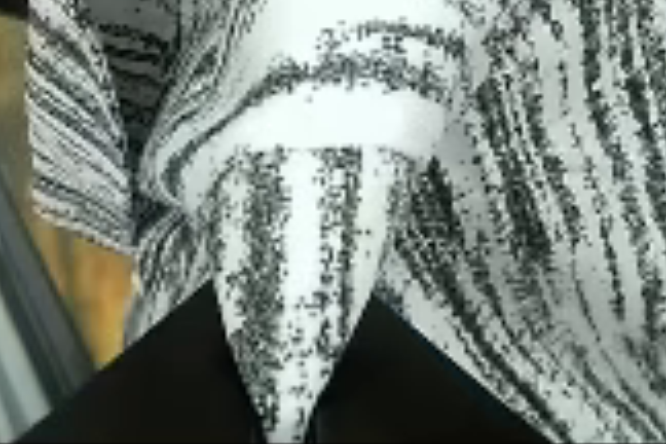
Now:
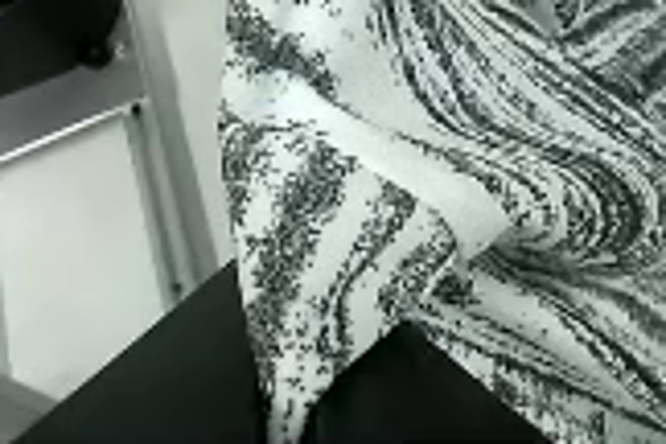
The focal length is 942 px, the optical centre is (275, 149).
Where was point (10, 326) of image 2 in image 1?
out of view
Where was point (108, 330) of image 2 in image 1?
out of view
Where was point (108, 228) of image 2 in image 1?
out of view
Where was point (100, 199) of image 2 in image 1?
out of view
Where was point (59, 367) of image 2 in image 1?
out of view
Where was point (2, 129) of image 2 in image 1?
out of view
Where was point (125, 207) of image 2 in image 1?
out of view
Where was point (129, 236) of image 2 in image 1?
out of view
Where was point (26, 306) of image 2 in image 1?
out of view
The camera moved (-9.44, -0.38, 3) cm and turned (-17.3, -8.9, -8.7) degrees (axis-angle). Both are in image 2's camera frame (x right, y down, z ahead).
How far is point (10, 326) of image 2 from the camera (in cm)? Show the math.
Same point in image 1: out of view, so can't triangulate
Estimated depth ≈ 53.5 cm
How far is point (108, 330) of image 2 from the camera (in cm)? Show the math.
Same point in image 1: out of view, so can't triangulate
Estimated depth ≈ 51.4 cm
